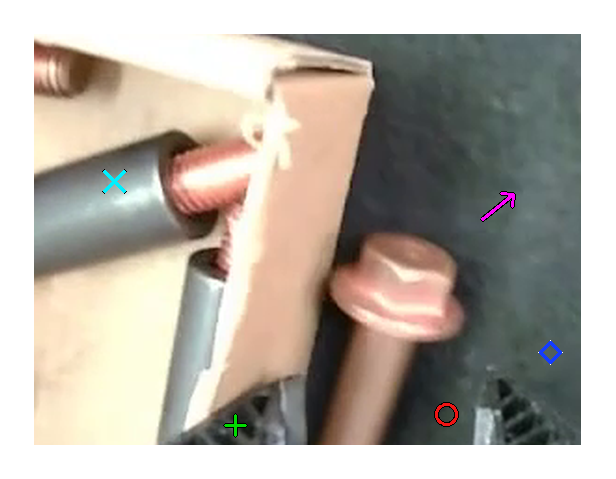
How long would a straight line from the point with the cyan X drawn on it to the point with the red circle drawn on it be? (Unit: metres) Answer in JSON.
{"answer_m": 0.07}
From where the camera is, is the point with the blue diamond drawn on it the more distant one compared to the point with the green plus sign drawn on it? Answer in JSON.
{"answer": true}
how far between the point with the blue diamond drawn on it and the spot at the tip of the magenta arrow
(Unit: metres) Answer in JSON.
{"answer_m": 0.03}
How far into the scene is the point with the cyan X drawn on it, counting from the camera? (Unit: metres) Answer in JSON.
{"answer_m": 0.14}
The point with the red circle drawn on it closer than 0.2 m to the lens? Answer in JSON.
{"answer": true}
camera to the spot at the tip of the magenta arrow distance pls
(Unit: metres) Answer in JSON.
{"answer_m": 0.13}
